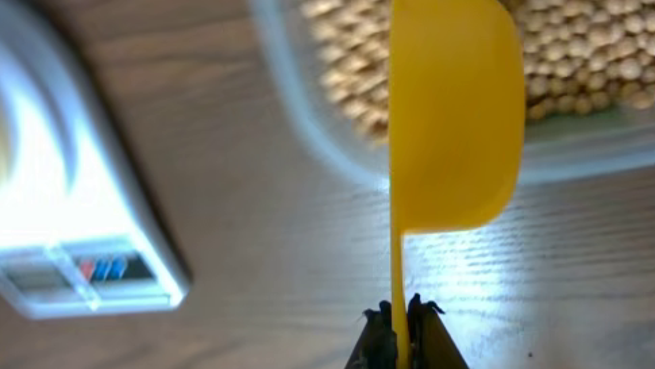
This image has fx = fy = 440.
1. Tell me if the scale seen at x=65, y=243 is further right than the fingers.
no
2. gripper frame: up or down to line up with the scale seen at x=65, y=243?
down
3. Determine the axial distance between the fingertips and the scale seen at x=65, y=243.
around 17.0 centimeters
